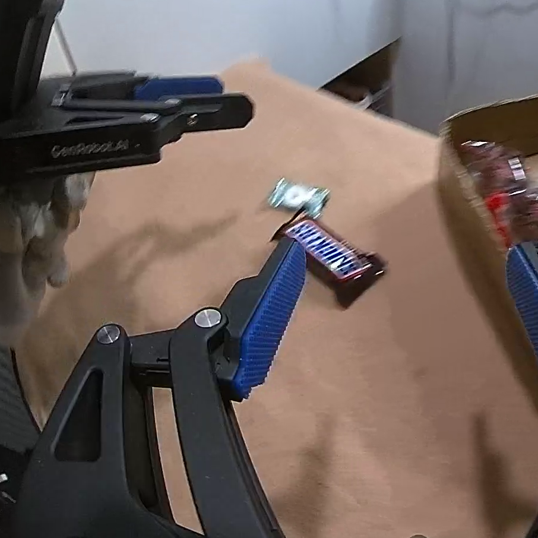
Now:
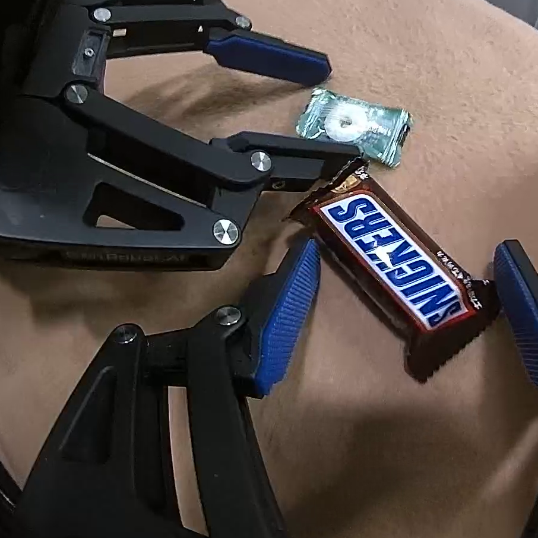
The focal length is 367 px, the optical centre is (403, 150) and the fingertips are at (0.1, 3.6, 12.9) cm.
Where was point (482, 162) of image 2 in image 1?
[368, 204]
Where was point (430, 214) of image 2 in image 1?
[340, 229]
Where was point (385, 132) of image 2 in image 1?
[316, 200]
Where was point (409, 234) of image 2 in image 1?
[328, 236]
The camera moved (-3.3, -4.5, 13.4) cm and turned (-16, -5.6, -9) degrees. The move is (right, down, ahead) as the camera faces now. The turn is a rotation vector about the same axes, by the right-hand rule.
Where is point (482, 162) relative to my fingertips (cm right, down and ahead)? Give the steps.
Same point in image 1: (368, 204)
Lens distortion: small
With the camera's turn undone = (368, 204) rotated by (16, 5.6, 9) degrees = (404, 98)
Disparity in x = 404 - 482 = -78 px
Pixels from centre = 404 - 403 = 1 px
Depth = (focal length · move right - pixels from centre · move ahead) / disparity = (367 · (-3.3) - 1 · 13.4) / (-78) = (-1211.1 - 13.4) / (-78) = -1224.5 / (-78) = 15.7 cm
Right of the camera = (x - centre x) · depth / focal length = (482 - 403) · 15.7 / 367 = 3.4 cm
Down from the camera = (y - centre y) · depth / focal length = (162 - 150) · 15.7 / 367 = 0.5 cm
From the fingertips = (right, down, depth) - fingertips = (3.4, 0.5, 15.7) - (0.1, 3.6, 12.9) = (3.3, -3.1, 2.8) cm
Would the fingertips close on that exact spot? no
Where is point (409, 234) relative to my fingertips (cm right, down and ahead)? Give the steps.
Same point in image 1: (328, 236)
Lens distortion: small
With the camera's turn undone = (328, 236) rotated by (16, 5.6, 9) degrees = (362, 122)
Disparity in y = 122 - 234 = -112 px
Pixels from centre = 122 - 150 = -28 px
Depth = (focal length · move down - pixels from centre · move ahead) / disparity = (367 · (-4.5) - (-28) · 13.4) / (-112) = (-1651.5 - (-375.2)) / (-112) = -1276.3 / (-112) = 11.4 cm
Right of the camera = (x - centre x) · depth / focal length = (409 - 403) · 11.4 / 367 = 0.2 cm
Down from the camera = (y - centre y) · depth / focal length = (234 - 150) · 11.4 / 367 = 2.6 cm
From the fingertips = (right, down, depth) - fingertips = (0.2, 2.6, 11.4) - (0.1, 3.6, 12.9) = (0.1, -1.0, -1.5) cm
Would the fingertips close on that exact spot? maybe
